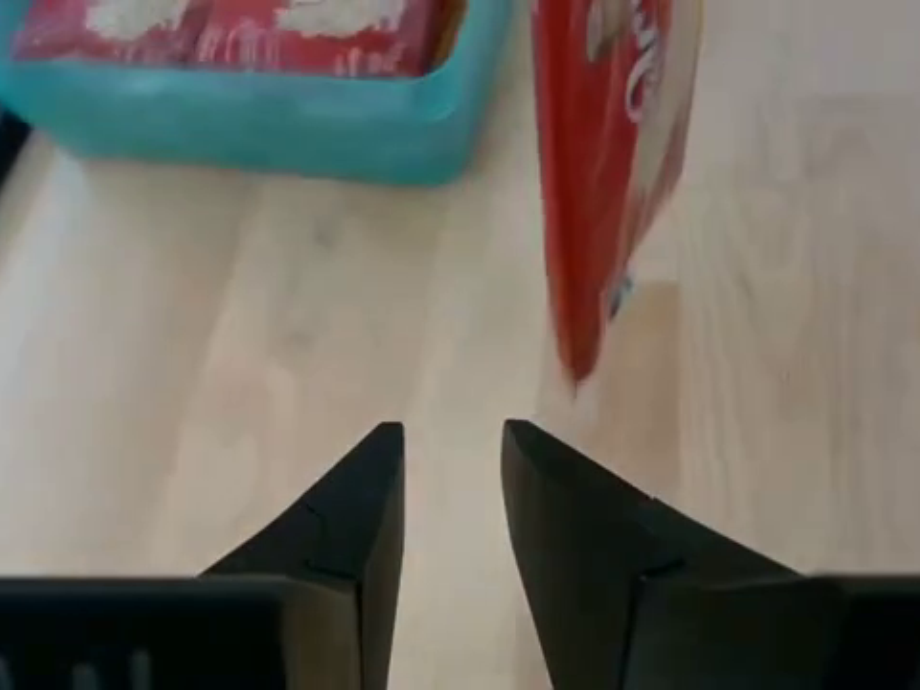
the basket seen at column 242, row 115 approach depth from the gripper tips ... 18 cm
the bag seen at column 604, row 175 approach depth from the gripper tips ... 4 cm
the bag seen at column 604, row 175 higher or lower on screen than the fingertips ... higher
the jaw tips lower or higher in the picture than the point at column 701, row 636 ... higher
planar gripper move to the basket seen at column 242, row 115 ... 8 cm to the left; 6 cm up
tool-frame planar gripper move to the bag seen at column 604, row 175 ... 3 cm to the right; 5 cm up
